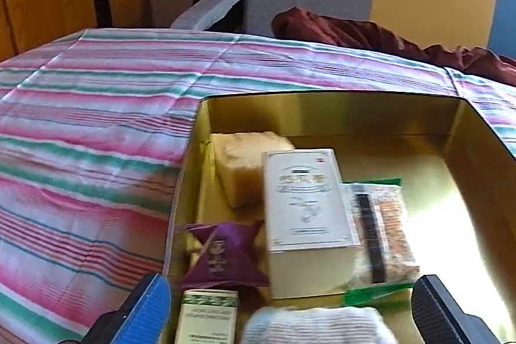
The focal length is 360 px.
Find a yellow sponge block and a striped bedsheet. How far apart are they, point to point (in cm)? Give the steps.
Yellow sponge block: pixel (238, 153), depth ≈ 28.7 cm
Striped bedsheet: pixel (35, 184), depth ≈ 29.7 cm
Offset across the image ≈ 22.0 cm
Depth offset = 29.7 - 28.7 = 1.0 cm
Distance = √(offset across the image² + depth offset²) = √(22.0² + 1.0²) = 22.0 cm
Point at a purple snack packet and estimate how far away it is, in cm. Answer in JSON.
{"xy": [226, 260], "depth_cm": 21.4}
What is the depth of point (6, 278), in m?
0.215
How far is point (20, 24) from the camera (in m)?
0.648
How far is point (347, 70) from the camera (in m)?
0.483
